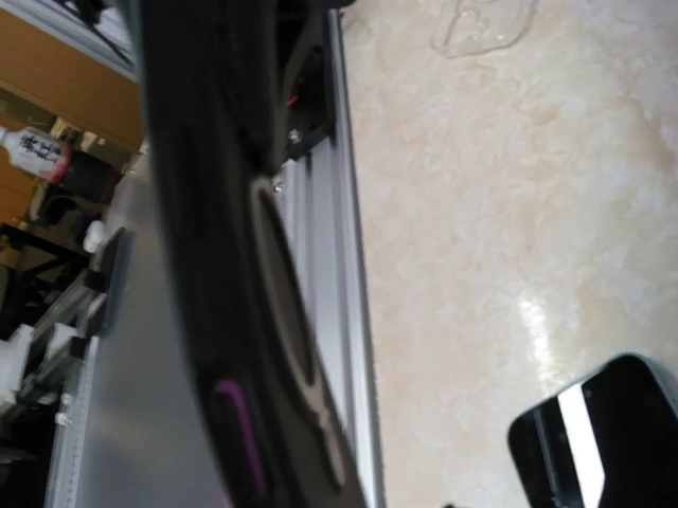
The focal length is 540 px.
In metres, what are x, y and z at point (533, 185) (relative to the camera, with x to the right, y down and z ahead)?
(0.105, -0.036, 0.273)

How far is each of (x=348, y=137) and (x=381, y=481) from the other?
26.2 cm

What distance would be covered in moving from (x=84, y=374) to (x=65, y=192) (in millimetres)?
2868

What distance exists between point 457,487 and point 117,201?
79.0 cm

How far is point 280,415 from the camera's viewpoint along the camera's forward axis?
83 millimetres

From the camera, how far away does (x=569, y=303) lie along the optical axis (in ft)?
0.767

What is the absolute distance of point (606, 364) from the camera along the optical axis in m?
0.200

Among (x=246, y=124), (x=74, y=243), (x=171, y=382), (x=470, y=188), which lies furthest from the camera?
(x=74, y=243)

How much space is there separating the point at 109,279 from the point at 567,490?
2.171 feet

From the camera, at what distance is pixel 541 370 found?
0.232 m

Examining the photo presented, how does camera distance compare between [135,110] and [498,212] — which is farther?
[135,110]

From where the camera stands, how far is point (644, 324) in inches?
8.02

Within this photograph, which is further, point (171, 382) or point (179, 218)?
point (171, 382)

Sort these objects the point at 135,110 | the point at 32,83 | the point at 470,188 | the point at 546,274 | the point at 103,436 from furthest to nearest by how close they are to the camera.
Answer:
the point at 135,110 > the point at 32,83 > the point at 103,436 > the point at 470,188 > the point at 546,274

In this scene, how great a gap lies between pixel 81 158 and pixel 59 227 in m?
2.976

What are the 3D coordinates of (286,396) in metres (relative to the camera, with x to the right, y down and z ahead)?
(-0.008, 0.023, 0.087)

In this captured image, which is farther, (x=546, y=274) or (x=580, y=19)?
(x=580, y=19)

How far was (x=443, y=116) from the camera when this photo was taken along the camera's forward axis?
1.138 feet

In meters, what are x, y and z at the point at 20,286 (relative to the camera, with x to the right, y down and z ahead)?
(-1.710, 0.174, 2.700)

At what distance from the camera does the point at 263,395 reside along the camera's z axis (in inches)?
3.15

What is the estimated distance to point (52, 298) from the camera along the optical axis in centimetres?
315.6

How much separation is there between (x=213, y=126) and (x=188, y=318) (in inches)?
1.17

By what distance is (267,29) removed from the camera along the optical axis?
0.104 metres
